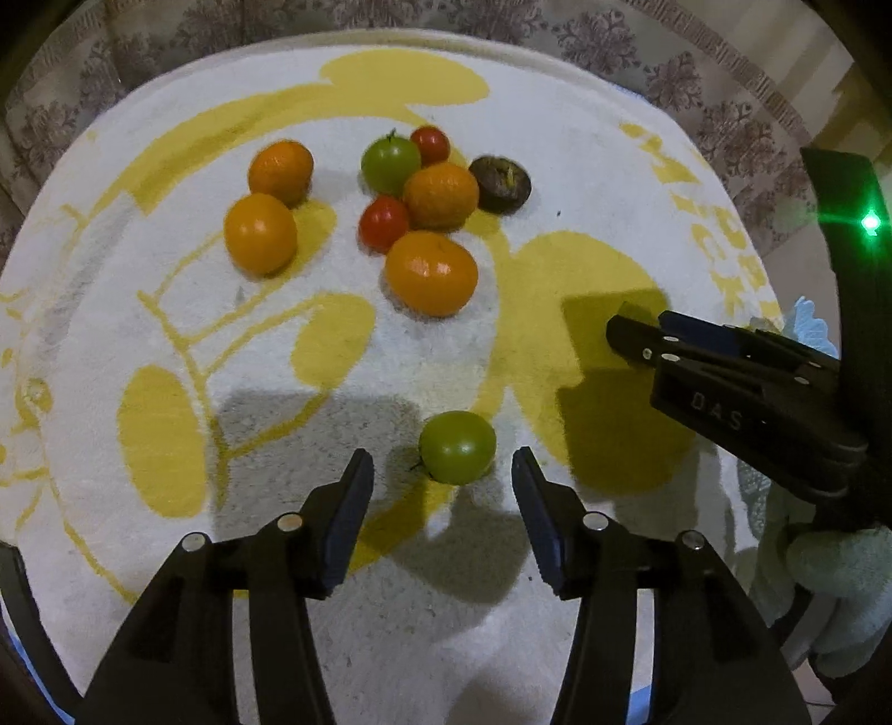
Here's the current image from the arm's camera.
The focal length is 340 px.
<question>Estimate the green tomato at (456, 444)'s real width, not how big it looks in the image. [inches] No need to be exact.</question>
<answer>1</answer>
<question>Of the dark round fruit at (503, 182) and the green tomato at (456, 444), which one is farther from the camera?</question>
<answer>dark round fruit</answer>
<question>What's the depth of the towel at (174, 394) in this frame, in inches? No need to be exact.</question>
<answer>5</answer>
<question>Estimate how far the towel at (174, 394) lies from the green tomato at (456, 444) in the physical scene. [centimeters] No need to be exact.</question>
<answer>13</answer>
